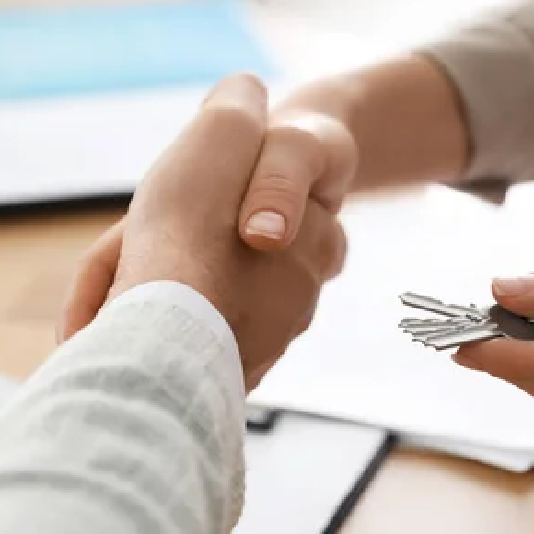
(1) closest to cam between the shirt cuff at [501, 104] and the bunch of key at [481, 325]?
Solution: bunch of key
